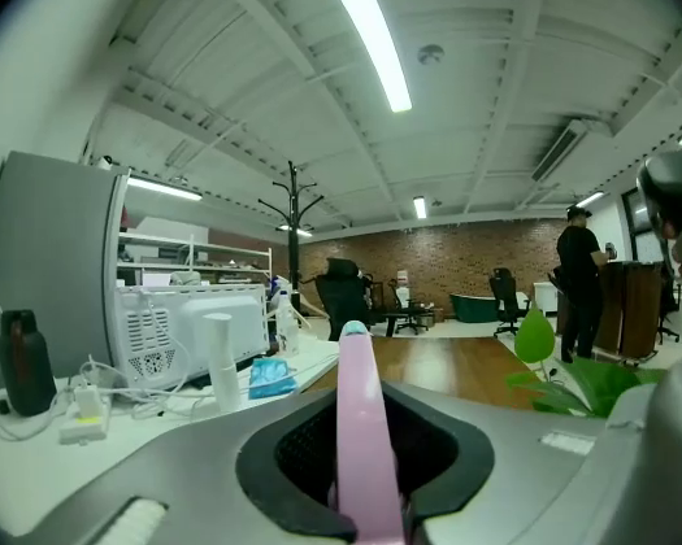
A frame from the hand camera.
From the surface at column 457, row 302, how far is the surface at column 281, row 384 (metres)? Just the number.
4.412
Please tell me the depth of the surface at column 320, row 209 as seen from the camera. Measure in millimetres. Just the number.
3931
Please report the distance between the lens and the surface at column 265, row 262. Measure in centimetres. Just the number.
456.0
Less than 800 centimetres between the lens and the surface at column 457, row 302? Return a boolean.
True
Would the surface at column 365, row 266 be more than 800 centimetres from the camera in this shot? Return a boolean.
False
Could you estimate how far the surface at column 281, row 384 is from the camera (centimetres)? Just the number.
39.8
